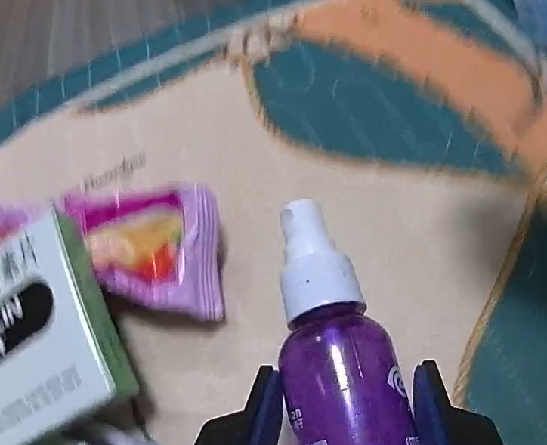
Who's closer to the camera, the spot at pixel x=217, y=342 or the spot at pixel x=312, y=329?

the spot at pixel x=312, y=329

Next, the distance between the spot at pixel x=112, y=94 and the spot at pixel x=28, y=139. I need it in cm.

5.7 cm

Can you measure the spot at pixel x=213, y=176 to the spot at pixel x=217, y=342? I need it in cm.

7.6 cm

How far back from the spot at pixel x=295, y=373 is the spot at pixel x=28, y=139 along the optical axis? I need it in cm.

13.0 cm

